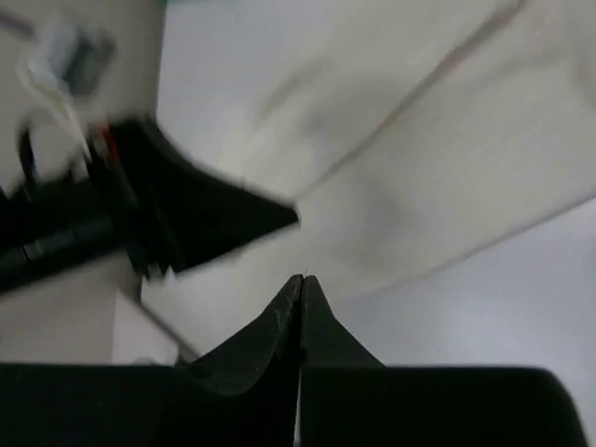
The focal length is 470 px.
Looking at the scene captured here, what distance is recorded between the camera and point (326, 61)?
421 millimetres

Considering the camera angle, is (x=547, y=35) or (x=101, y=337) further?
(x=101, y=337)

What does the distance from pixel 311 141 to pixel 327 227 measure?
82 mm

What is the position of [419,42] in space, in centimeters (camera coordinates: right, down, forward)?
(9.2, -13.7, 35.2)

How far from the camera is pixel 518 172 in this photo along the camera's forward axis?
1.003 feet

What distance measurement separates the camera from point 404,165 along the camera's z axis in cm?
37.0

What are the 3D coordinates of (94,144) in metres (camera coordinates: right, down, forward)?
(-0.112, -0.044, 0.266)

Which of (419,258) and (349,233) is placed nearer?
(419,258)

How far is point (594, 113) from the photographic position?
10.66 inches

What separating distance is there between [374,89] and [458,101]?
0.077 metres

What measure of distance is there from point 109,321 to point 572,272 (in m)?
0.714

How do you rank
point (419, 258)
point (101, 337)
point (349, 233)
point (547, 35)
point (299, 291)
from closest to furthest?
point (299, 291), point (547, 35), point (419, 258), point (349, 233), point (101, 337)

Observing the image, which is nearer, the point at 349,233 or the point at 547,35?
the point at 547,35

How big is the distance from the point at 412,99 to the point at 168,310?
0.464 m

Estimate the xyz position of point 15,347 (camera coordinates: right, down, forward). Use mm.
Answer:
(-411, 181, 701)

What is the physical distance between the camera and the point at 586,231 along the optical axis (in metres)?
0.278

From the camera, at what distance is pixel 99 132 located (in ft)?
0.867

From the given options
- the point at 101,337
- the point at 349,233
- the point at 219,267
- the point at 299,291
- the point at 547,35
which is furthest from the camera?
the point at 101,337

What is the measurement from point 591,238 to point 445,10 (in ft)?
0.617

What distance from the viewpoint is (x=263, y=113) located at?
487 mm

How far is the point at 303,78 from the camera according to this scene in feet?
1.454

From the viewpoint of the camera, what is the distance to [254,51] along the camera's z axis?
19.29 inches

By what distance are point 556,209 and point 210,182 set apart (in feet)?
0.716
